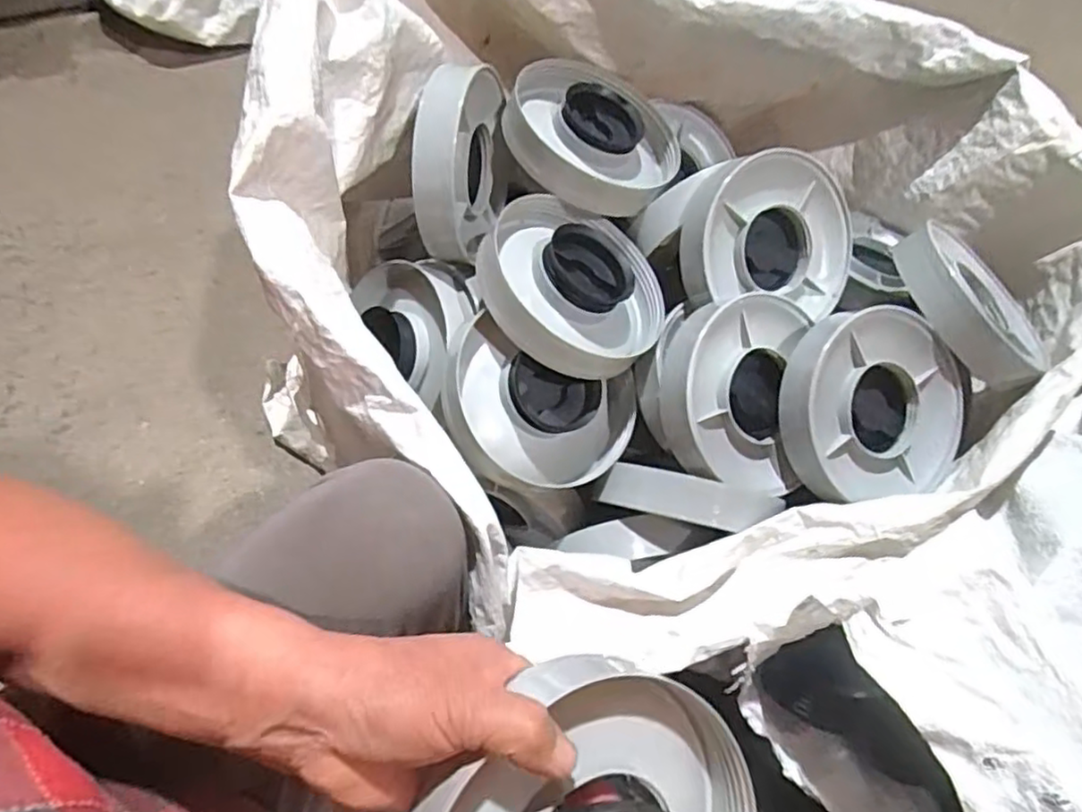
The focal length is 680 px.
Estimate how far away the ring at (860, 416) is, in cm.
52.3
